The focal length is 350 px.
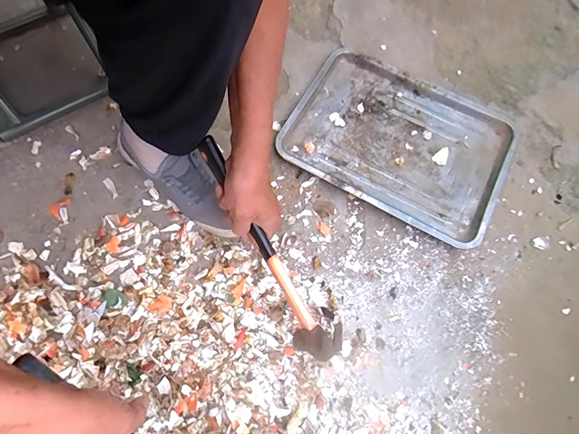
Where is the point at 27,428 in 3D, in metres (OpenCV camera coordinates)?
(-0.209, 0.169, 0.272)

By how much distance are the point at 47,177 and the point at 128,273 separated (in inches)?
8.86

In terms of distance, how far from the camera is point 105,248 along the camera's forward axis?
548mm

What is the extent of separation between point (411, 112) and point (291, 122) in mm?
252

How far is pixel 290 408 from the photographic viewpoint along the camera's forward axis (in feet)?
1.598

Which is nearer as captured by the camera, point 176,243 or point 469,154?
point 176,243

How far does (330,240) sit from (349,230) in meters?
0.040

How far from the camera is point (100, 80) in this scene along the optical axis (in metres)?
0.645

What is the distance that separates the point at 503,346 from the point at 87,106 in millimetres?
832

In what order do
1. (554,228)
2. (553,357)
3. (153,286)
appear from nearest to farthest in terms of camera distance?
(153,286) < (553,357) < (554,228)

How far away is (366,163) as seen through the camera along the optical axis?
661 millimetres

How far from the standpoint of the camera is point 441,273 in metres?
0.610

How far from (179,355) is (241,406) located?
0.113m

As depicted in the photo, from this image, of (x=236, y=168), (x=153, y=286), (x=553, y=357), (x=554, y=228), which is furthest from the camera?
(x=554, y=228)

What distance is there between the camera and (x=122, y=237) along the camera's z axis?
55.7cm

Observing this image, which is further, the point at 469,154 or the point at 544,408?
the point at 469,154

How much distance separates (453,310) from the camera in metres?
0.594

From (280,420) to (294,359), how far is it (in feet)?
0.268

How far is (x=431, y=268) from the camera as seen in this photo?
2.002ft

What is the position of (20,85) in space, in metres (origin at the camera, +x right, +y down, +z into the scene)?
(-0.495, -0.241, 0.626)

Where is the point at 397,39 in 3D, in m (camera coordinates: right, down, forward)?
(0.238, -0.396, 0.785)

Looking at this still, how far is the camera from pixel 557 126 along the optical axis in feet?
2.600

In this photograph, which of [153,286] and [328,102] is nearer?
[153,286]
